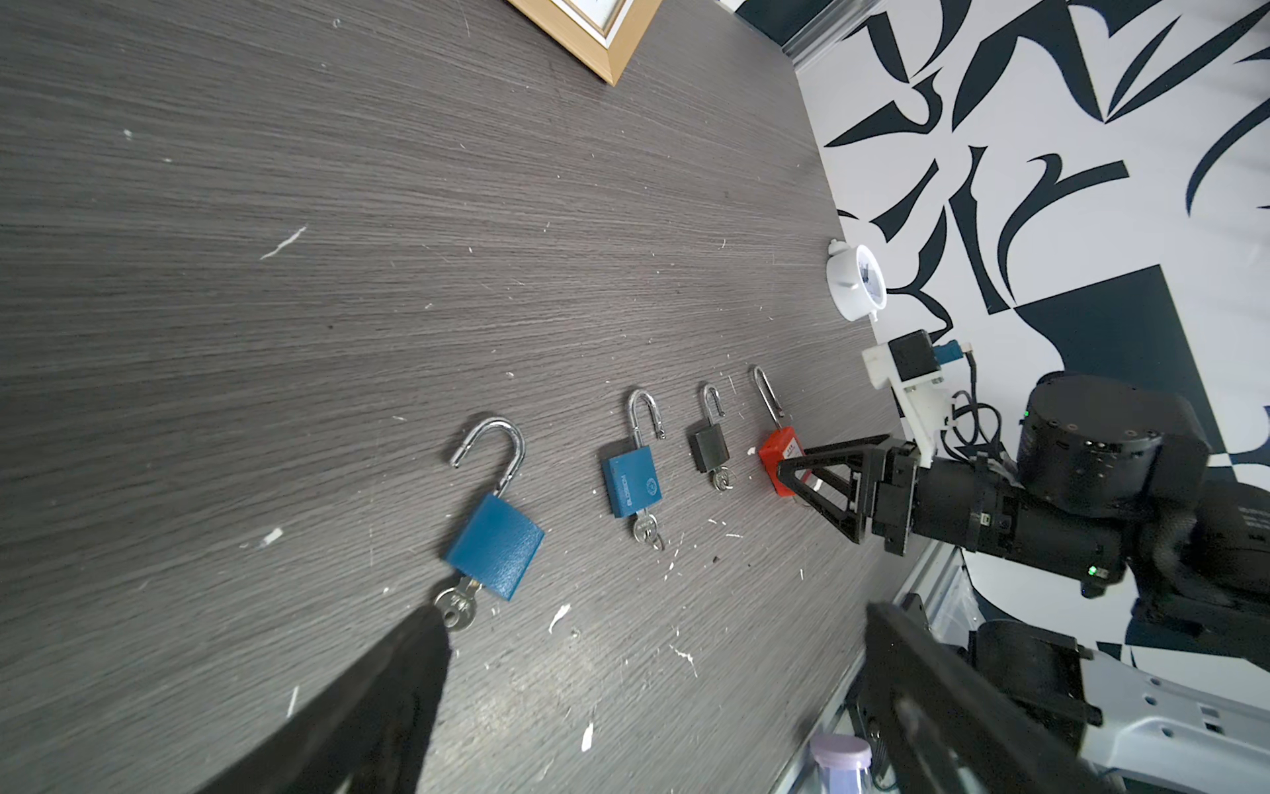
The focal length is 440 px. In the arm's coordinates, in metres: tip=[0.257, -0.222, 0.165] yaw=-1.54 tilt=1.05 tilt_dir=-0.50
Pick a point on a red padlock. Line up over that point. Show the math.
Red padlock: at (782, 444)
Going straight down, the gripper lands at: (423, 603)
Offset right in the image: about 0.274 m
Offset up in the image: about 0.109 m
Image right, in the arm's axes = (cos(yaw), sin(yaw)) = (cos(-1.54), sin(-1.54)) = (0.031, -1.000)
Image up, in the arm's axes = (-sin(yaw), cos(yaw)) = (1.000, 0.031)
Move = offset right * image right + offset up * image up = 0.274 * (0.031, -1.000) + 0.109 * (1.000, 0.031) = (0.117, -0.271) m
New position = tip + move = (0.257, -0.222) + (0.117, -0.271) = (0.374, -0.493) m
Distance to move = sqrt(0.117^2 + (-0.271)^2) = 0.295 m
Lined up to begin with (within 0.02 m)? 0.295 >= 0.02, so no
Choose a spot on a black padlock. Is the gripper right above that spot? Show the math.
Black padlock: at (708, 444)
Going straight down, the gripper lands at: (423, 603)
Offset right in the image: about 0.185 m
Offset up in the image: about 0.095 m
Image right, in the arm's axes = (cos(yaw), sin(yaw)) = (cos(-1.54), sin(-1.54)) = (0.031, -1.000)
Image up, in the arm's axes = (-sin(yaw), cos(yaw)) = (1.000, 0.031)
Move = offset right * image right + offset up * image up = 0.185 * (0.031, -1.000) + 0.095 * (1.000, 0.031) = (0.101, -0.182) m
New position = tip + move = (0.257, -0.222) + (0.101, -0.182) = (0.358, -0.404) m
Distance to move = sqrt(0.101^2 + (-0.182)^2) = 0.208 m
Lined up (within 0.02 m)? 0.208 >= 0.02, so no
